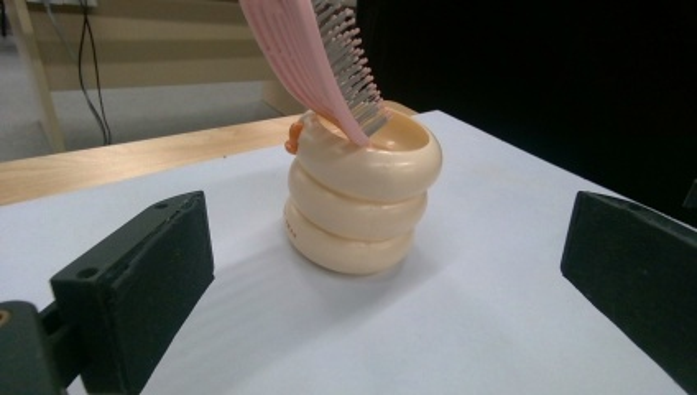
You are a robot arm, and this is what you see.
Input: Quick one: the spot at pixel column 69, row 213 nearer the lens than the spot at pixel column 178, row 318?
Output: No.
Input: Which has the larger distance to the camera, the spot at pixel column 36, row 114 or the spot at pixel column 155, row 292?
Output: spot at pixel column 36, row 114
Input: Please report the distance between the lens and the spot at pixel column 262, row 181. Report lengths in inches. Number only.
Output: 13.2
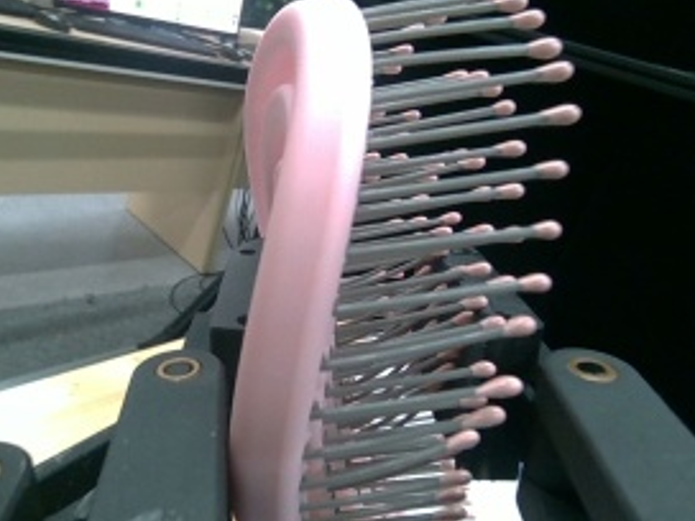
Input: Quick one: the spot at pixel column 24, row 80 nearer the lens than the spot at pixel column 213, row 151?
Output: Yes.
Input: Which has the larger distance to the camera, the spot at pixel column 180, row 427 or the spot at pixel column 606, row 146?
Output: spot at pixel column 606, row 146
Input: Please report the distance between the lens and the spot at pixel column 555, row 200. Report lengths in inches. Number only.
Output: 46.2
